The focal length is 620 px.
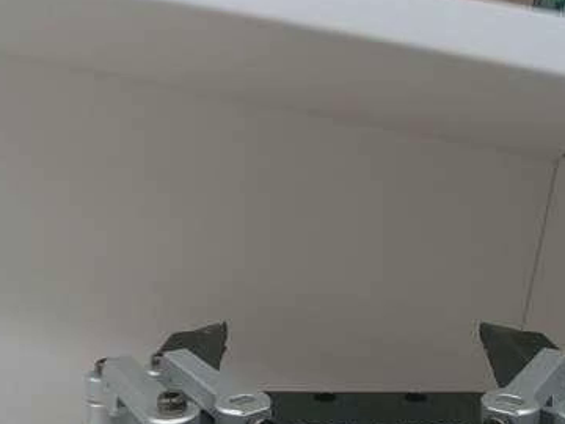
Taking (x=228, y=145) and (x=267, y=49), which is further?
(x=228, y=145)

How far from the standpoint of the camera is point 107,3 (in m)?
0.212

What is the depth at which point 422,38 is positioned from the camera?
7.10 inches

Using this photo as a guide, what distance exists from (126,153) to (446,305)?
0.244 meters

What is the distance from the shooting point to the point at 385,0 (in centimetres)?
18.1

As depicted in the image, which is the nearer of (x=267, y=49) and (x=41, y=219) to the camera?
(x=267, y=49)

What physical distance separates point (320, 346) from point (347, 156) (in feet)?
0.433

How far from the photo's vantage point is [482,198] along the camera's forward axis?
408 mm

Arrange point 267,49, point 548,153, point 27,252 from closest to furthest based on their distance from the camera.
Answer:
1. point 267,49
2. point 548,153
3. point 27,252

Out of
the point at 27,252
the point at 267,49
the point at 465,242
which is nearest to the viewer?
the point at 267,49

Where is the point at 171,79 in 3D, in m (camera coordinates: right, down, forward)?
(-0.068, -0.082, 0.382)

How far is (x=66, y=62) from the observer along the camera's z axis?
402 millimetres

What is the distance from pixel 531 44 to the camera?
17.7 cm

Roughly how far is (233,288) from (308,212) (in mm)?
74

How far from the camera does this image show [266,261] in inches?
16.82

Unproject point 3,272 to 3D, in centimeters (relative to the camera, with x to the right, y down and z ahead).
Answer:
(-19.7, 4.3, 45.0)

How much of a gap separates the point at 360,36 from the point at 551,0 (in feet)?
0.525

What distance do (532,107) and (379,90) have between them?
6.7 centimetres

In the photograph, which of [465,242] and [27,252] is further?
[27,252]

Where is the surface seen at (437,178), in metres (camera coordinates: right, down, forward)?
(0.105, -0.023, 0.410)

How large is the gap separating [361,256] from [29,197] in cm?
23.7

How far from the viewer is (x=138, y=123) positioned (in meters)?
0.432

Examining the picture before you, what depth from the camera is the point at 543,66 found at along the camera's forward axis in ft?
0.581
